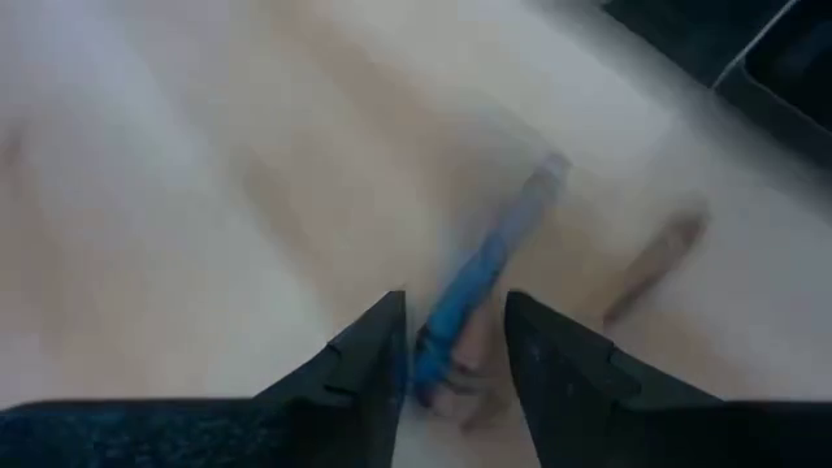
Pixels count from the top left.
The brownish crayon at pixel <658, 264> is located 5.1 centimetres from the end effector's fingertips.
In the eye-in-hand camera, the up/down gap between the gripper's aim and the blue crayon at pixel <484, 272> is 1.3 centimetres up.
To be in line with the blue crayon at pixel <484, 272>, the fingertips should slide 0.5 centimetres right.
